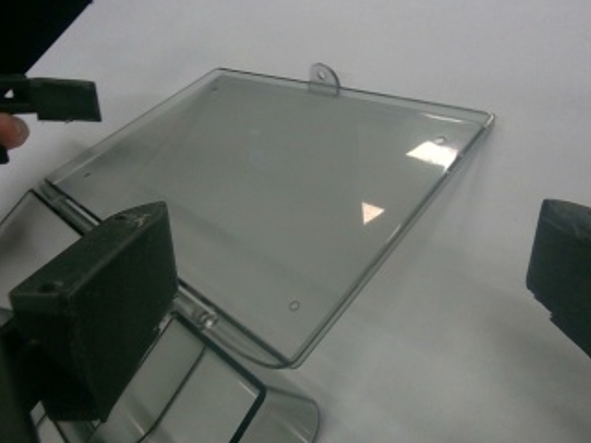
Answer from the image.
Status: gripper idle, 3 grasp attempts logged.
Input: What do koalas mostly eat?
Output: Eucalyptus leaves
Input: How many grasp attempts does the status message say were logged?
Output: The status message says 3 grasp attempts were logged.
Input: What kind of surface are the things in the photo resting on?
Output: They are resting on a plain, smooth, whitish-grey surface.
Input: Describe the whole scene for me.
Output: A transparent, smoky-tinted plastic item lies open, with a flat panel that has a small tab on one edge and a deeper part joined along the opposite side. Dark gripper parts show at the left and right, and a fingertip is just visible at the left edge. Bright reflections shine on the flat panel.
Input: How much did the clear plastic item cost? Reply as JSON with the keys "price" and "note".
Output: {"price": null, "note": "The photo doesn't show what it cost, so I can't tell."}
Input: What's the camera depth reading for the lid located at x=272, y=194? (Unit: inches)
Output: 7.6 inches
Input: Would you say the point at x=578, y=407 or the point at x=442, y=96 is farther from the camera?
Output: the point at x=442, y=96
